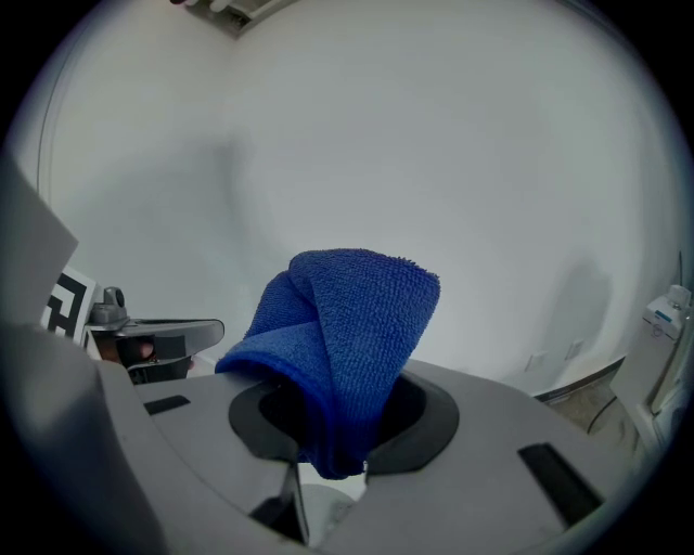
From the camera, how far is the point at 393,286?
a. 14.2 cm
b. 25.8 cm
c. 7.8 cm
Answer: c. 7.8 cm
checking depth order, the point at 206,335 or the point at 362,278 nearer the camera?
a. the point at 206,335
b. the point at 362,278
Answer: b. the point at 362,278
From this vantage point, how far off is the point at 356,306?
a. 5.6 cm
b. 8.0 cm
c. 11.4 cm
d. 16.2 cm
Answer: b. 8.0 cm
What depth would a depth sensor at the camera report for the point at 376,404?
a. 6.6 cm
b. 3.4 cm
Answer: a. 6.6 cm
How far does the point at 385,299 lie from the point of view of this shot?
a. 28.7 cm
b. 15.0 cm
c. 7.8 cm
Answer: c. 7.8 cm
I'd like the distance from the camera to the point at 335,279.
a. 18.1 cm
b. 4.2 cm
c. 37.5 cm
d. 8.8 cm
Answer: d. 8.8 cm
